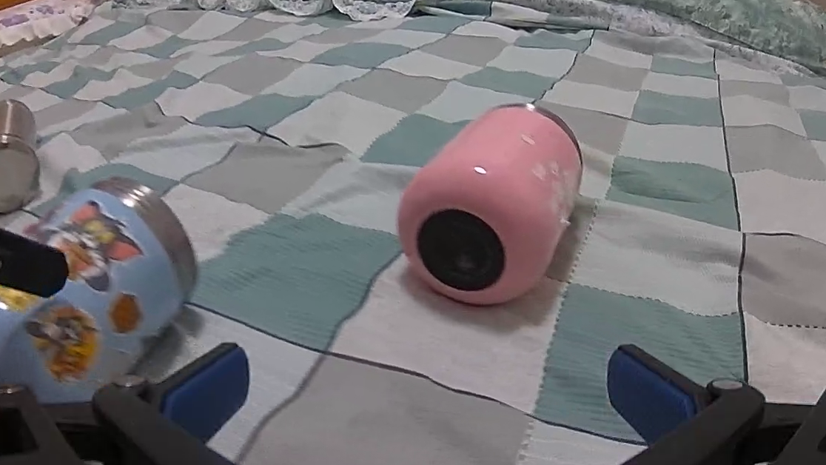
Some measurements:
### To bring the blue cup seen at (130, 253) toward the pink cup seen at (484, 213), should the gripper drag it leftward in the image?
No.

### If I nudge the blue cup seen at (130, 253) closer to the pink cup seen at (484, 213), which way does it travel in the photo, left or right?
Right.

